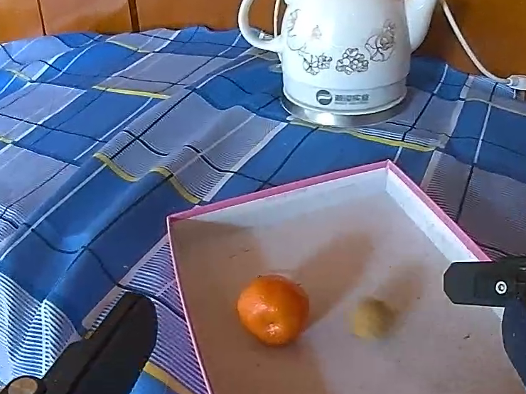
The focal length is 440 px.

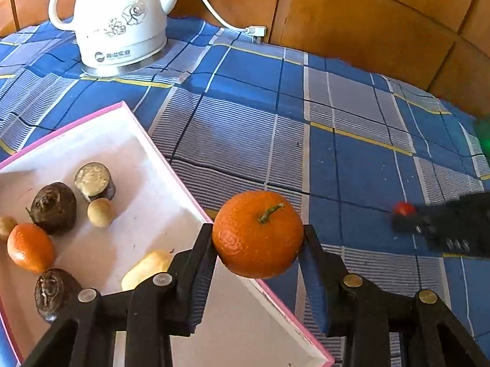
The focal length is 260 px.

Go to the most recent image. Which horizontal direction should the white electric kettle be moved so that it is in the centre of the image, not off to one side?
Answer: Right
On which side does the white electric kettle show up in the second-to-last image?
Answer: Right
